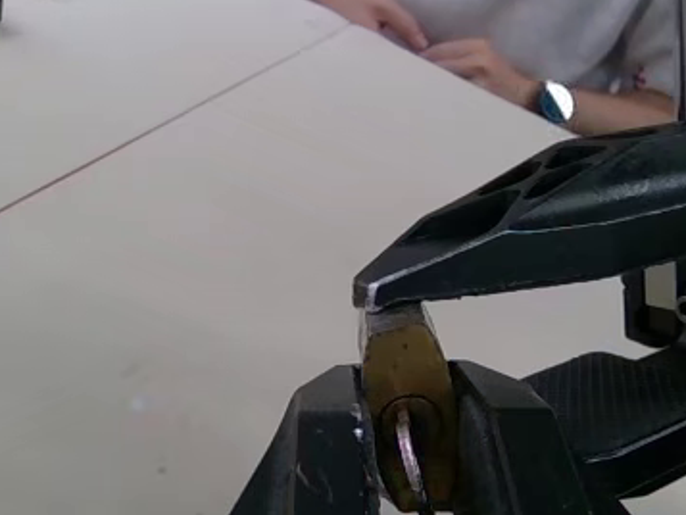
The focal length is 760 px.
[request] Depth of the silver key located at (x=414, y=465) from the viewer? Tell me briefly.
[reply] 8.5 centimetres.
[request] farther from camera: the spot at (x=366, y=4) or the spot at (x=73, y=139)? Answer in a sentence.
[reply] My answer is the spot at (x=366, y=4).
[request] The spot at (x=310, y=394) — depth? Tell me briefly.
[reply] Approximately 8.6 centimetres.
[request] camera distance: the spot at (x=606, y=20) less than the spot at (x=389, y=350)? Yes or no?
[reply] no
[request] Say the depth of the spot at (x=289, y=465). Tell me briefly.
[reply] 7.1 centimetres or so.
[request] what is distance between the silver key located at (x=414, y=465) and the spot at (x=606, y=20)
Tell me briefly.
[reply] Around 79.8 centimetres.
